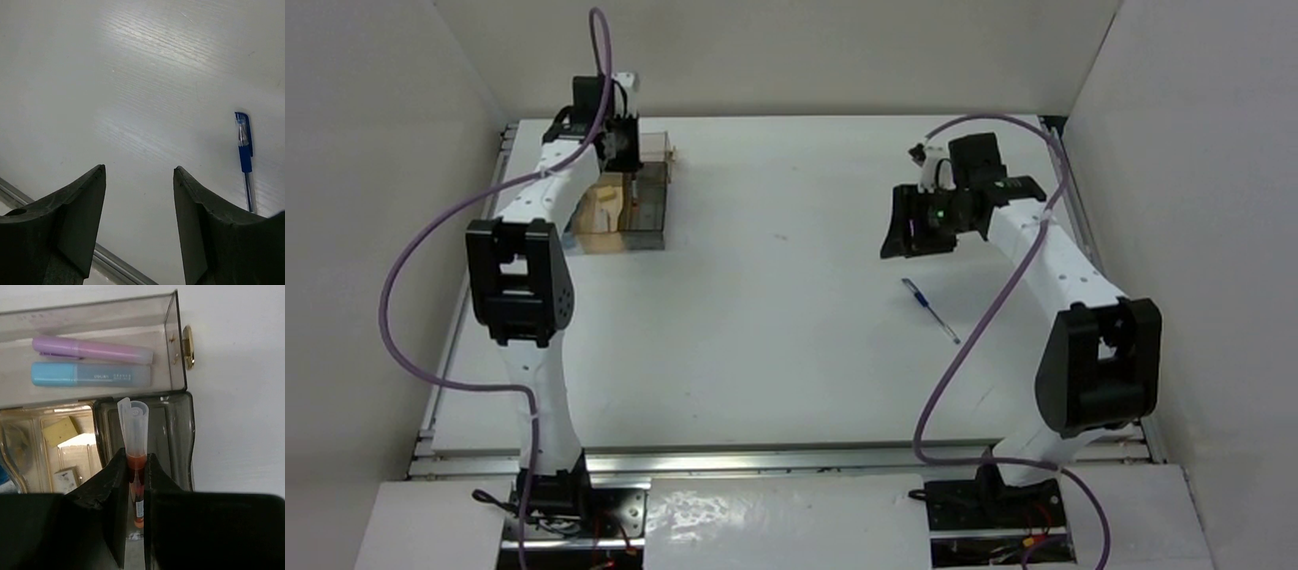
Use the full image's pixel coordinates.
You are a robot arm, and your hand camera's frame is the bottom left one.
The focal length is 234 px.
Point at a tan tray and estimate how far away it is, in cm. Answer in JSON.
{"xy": [22, 458], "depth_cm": 22.7}
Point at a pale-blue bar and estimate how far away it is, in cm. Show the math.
Position in the image: (91, 375)
Endpoints: (31, 374), (150, 375)
Size in pixels = √((150 - 31)² + (375 - 374)²) = 119 px
Real size ≈ 11.7 cm
Distance from the camera = focal length × real size / size in pixels = 234 × 11.7 / 119 = 23.0 cm
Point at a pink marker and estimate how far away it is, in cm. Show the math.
Position in the image: (94, 348)
Endpoints: (31, 343), (152, 356)
Size in pixels = √((152 - 31)² + (356 - 343)²) = 122 px
Real size ≈ 11.7 cm
Distance from the camera = focal length × real size / size in pixels = 234 × 11.7 / 122 = 22.4 cm
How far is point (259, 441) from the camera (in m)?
0.258
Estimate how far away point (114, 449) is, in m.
0.252
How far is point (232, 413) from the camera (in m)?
0.255
